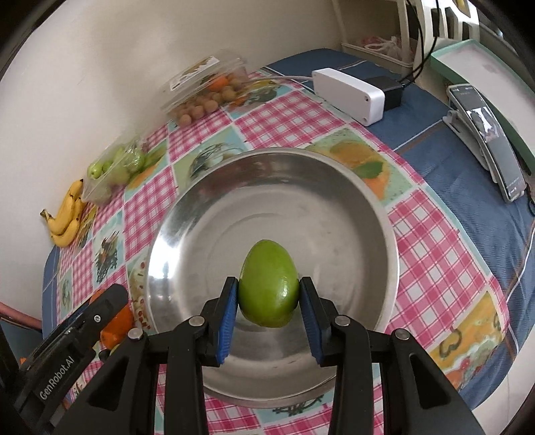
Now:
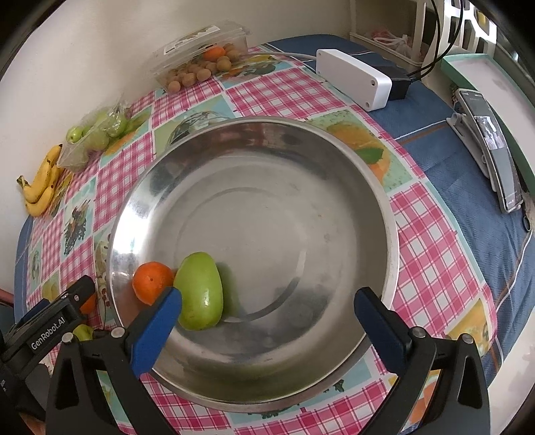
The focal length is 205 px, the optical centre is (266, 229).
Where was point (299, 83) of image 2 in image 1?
[300, 107]
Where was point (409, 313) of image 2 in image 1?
[417, 312]
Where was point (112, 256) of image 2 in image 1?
[148, 281]
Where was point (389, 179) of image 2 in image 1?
[389, 190]
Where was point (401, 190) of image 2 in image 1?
[402, 199]
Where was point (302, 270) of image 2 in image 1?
[317, 281]
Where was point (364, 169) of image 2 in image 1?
[362, 187]
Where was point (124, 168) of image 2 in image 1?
[149, 201]
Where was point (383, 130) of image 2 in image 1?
[381, 143]
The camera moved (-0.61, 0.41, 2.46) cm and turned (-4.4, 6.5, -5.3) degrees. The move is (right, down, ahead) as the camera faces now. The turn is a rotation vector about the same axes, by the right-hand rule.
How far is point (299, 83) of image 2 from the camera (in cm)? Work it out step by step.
Same point in image 1: (300, 107)
Lens distortion: too large to triangulate
Depth by eye ≈ 23.0 cm
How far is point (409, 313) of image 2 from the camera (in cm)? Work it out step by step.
Same point in image 1: (417, 312)
Lens distortion: too large to triangulate
Depth by eye ≈ 11.8 cm
